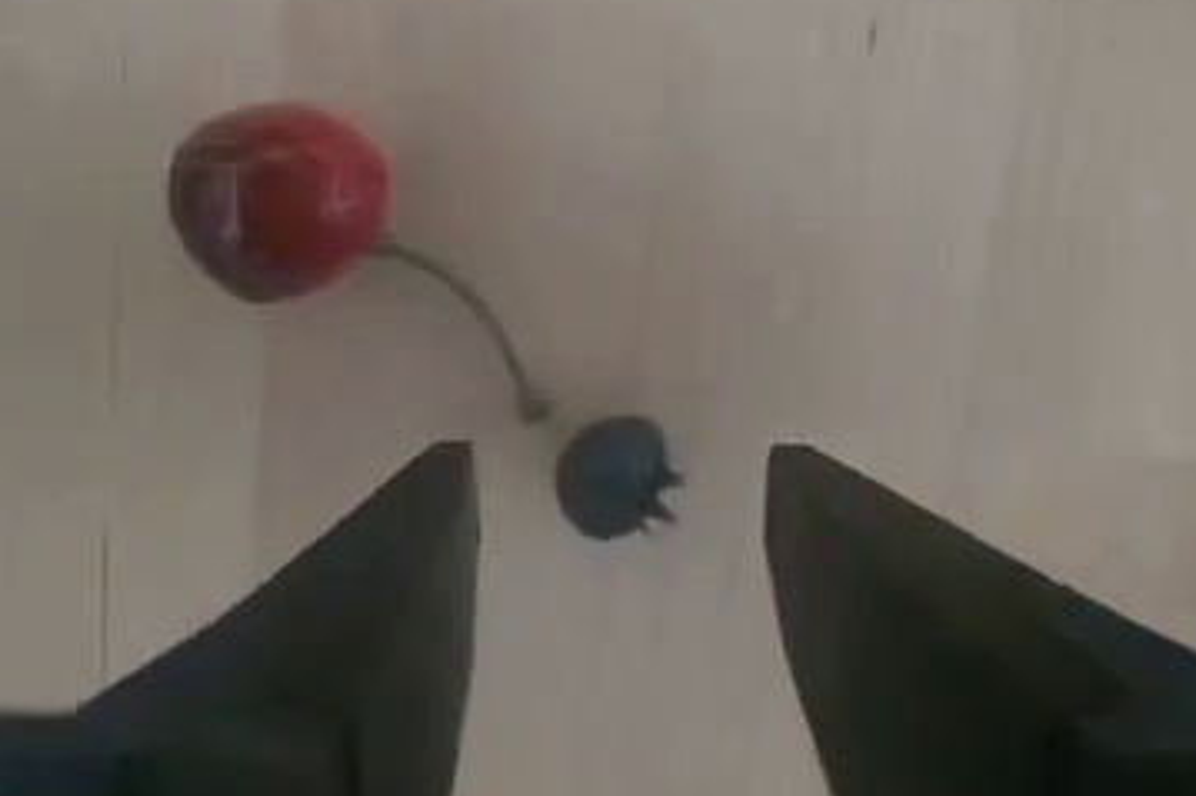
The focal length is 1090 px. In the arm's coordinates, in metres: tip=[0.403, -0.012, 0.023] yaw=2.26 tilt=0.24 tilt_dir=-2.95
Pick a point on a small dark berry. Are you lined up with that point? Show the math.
Small dark berry: at (611, 471)
Where the gripper would land: (553, 439)
Offset right in the picture ~ 0.007 m
Offset up in the picture ~ -0.004 m
Picture right, in the arm's axes = (cos(yaw), sin(yaw)) = (cos(2.26), sin(2.26)) = (-0.636, 0.772)
Picture up, in the arm's axes = (-sin(yaw), cos(yaw)) = (-0.772, -0.636)
Move = offset right * picture right + offset up * picture up = 0.007 * (-0.636, 0.772) + (-0.004) * (-0.772, -0.636) = (-0.001, 0.008) m
Target = tip + move = (0.403, -0.012) + (-0.001, 0.008) = (0.402, -0.004) m
Length of the move = sqrt((-0.001)**2 + 0.008**2) = 0.008 m
Lined up (within 0.02 m)? 0.008 < 0.02, so yes
